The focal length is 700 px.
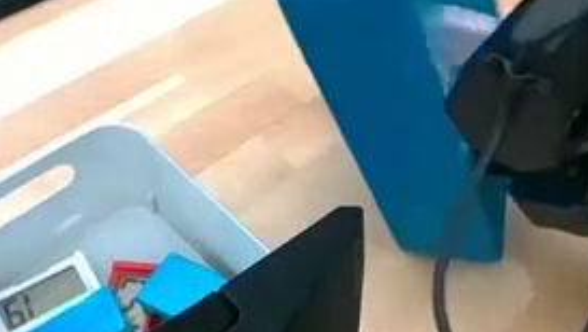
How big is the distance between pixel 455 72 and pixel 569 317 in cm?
21.6

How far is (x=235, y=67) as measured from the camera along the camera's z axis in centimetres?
59.4

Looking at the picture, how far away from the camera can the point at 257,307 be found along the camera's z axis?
7.4 centimetres

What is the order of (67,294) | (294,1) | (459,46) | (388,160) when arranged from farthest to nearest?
(67,294), (388,160), (459,46), (294,1)

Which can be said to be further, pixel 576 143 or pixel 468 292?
pixel 468 292

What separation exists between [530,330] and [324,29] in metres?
0.259

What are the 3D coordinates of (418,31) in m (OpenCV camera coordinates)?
(0.056, -0.060, 0.304)

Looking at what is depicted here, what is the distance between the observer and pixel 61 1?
0.644 m

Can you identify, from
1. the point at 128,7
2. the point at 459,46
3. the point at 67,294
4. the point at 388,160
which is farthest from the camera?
the point at 128,7

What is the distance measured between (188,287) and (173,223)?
0.224 feet

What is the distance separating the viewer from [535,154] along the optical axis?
1.045ft

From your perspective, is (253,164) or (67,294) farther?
(253,164)

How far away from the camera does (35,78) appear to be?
1.934 feet

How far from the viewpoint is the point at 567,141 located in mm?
315

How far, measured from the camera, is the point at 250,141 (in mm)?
548

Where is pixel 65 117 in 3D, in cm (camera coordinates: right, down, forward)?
(-17.0, -3.8, 56.6)

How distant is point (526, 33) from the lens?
304mm

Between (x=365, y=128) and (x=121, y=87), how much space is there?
0.923 ft

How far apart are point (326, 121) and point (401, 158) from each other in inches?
7.34

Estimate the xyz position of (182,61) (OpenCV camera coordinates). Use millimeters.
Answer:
(-90, -88, 600)

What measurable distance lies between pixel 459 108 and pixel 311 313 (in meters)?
0.265

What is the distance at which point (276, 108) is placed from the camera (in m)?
0.567

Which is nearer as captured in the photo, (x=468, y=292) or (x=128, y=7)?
(x=468, y=292)
